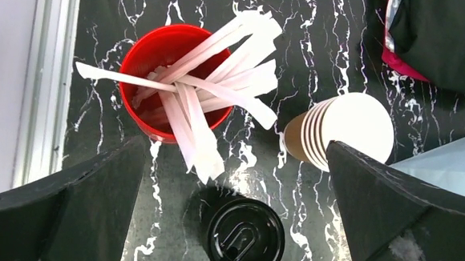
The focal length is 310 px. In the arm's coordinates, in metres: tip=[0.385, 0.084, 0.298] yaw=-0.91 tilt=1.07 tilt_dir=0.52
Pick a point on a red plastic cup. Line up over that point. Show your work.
Red plastic cup: at (164, 45)
Spot straight below the gripper: (212, 152)
Offset right in the image ≈ -0.037 m
Offset up in the image ≈ 0.115 m
Image right, in the arm's axes = (cos(yaw), sin(yaw)) = (cos(-0.91), sin(-0.91)) = (0.614, -0.790)
Image up, in the arm's axes = (-sin(yaw), cos(yaw)) = (0.790, 0.614)
Move = offset right * image right + offset up * image up = -0.037 * (0.614, -0.790) + 0.115 * (0.790, 0.614) = (0.068, 0.100) m
Goal = tip + move = (0.385, 0.084) + (0.068, 0.100) = (0.453, 0.184) m
Length of the move = sqrt(0.068^2 + 0.100^2) = 0.121 m
Already lined up (within 0.02 m)? 0.121 >= 0.02, so no
